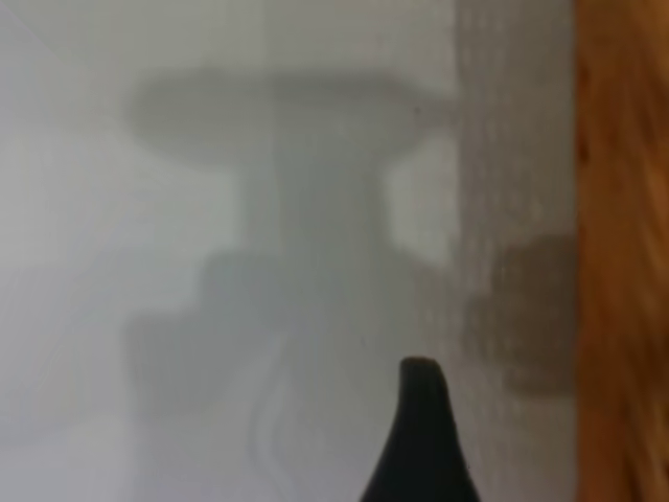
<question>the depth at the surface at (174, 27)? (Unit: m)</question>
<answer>It's roughly 0.215 metres from the lens.</answer>
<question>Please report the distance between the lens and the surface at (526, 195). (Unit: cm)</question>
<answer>About 22.5 centimetres.</answer>
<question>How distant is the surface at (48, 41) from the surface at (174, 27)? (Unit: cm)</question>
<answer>4.1 centimetres or so.</answer>
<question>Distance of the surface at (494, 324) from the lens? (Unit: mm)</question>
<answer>That's 235 millimetres.</answer>
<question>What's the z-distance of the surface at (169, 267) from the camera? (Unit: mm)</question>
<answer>Somewhere near 222 millimetres.</answer>
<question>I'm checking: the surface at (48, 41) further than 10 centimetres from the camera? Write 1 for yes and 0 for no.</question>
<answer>1</answer>
